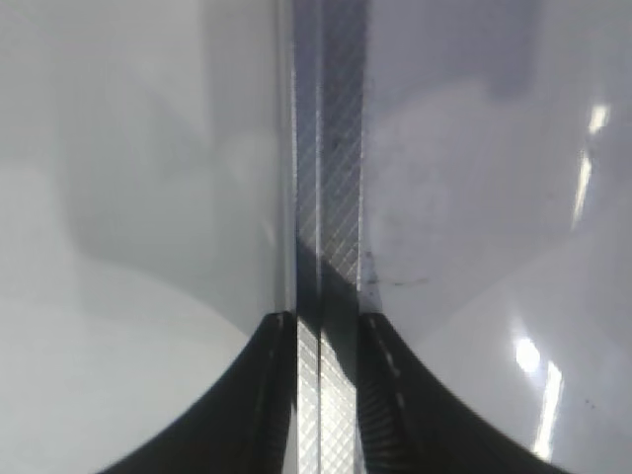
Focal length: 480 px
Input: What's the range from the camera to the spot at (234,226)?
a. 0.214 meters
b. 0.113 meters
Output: b.
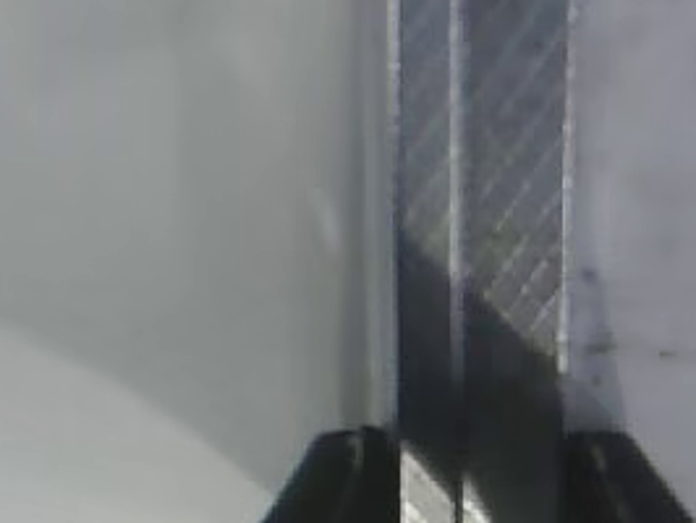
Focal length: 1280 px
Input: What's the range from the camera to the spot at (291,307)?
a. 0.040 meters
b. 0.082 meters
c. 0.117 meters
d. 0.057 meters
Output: c.
